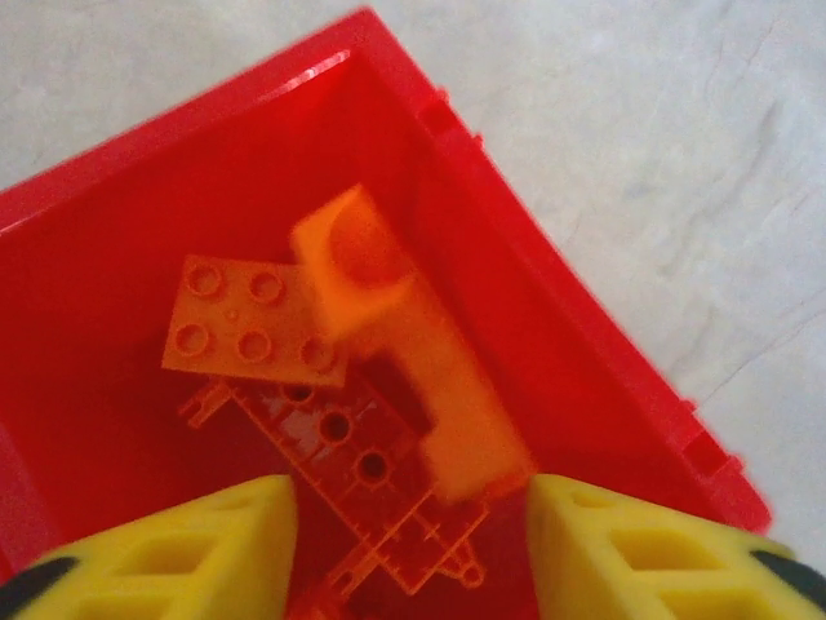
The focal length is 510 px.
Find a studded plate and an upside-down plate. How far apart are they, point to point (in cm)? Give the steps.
Studded plate: at (245, 324), depth ≈ 12.9 cm
Upside-down plate: at (355, 483), depth ≈ 14.1 cm
Gap across the image ≈ 5.2 cm
Depth gap = 14.1 - 12.9 = 1.2 cm
Straight-line distance = √(gap across the image² + depth gap²) = √(5.2² + 1.2²) = 5.3 cm
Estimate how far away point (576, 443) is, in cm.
13.8
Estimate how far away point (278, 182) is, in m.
0.136
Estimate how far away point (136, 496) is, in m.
0.118
